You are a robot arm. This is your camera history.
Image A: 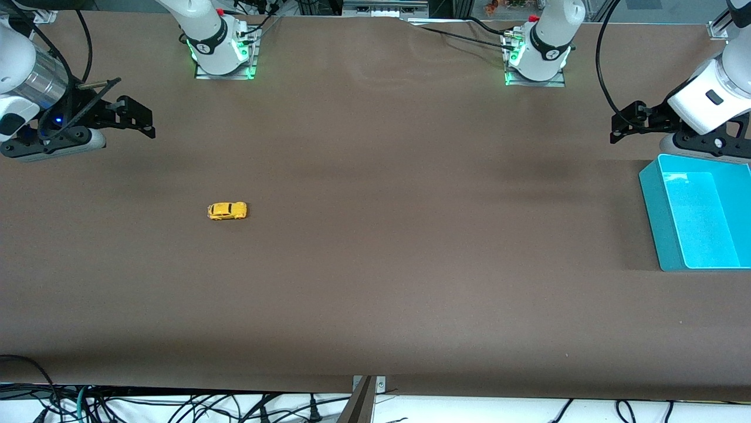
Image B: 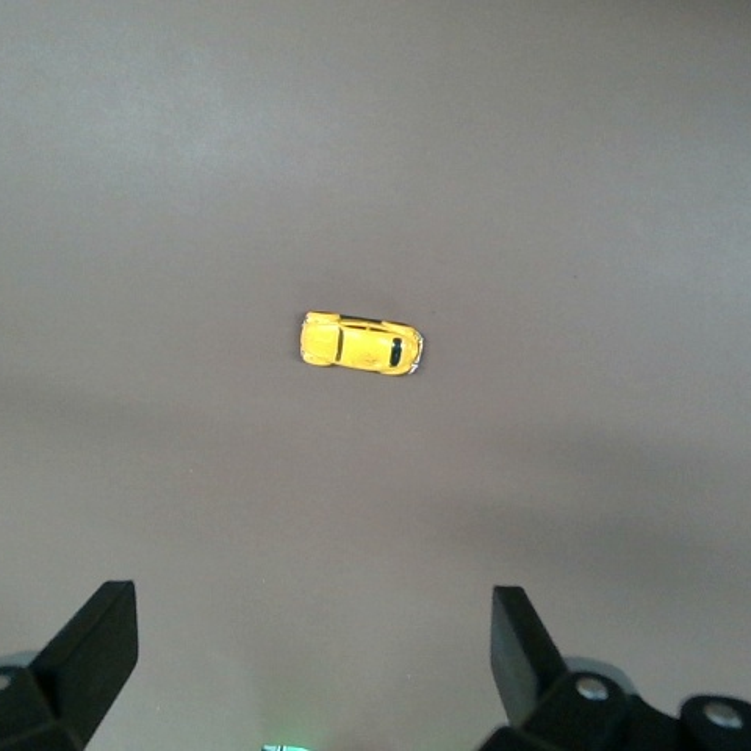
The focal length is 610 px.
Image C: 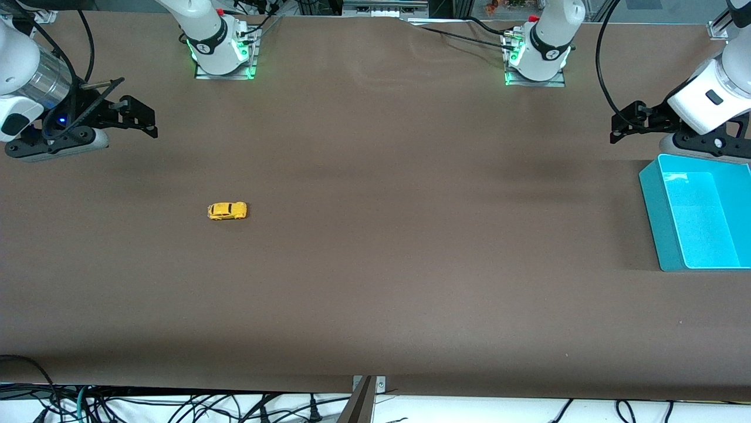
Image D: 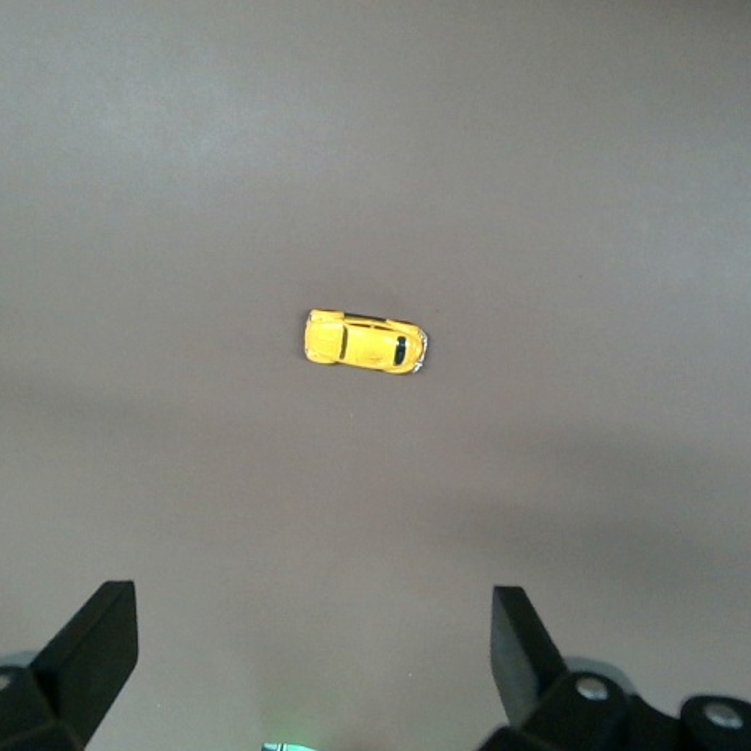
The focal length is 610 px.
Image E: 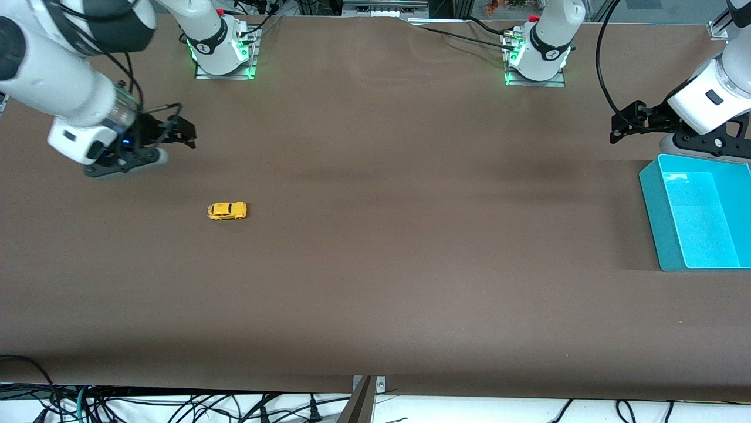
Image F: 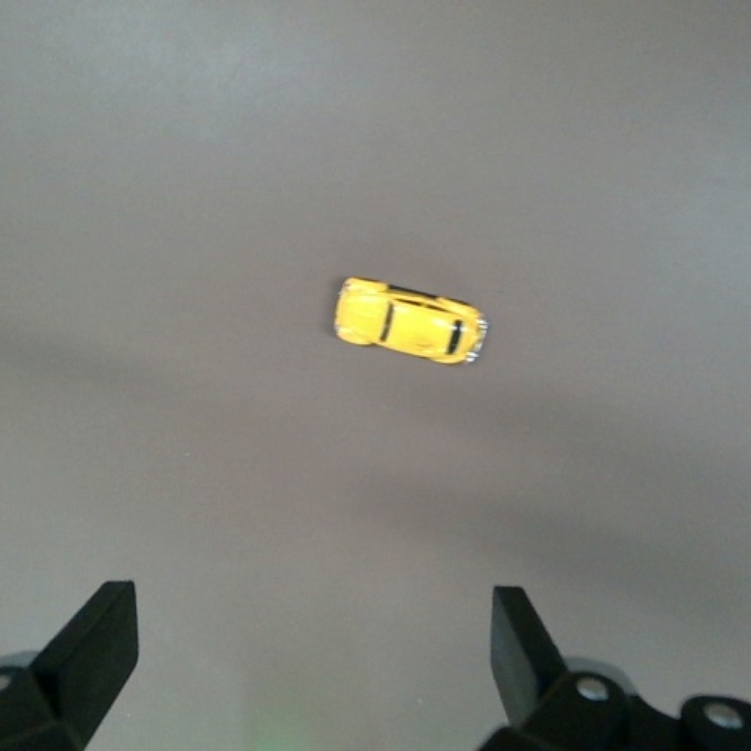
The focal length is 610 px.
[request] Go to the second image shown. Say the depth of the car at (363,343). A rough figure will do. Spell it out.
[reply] fifty-two centimetres
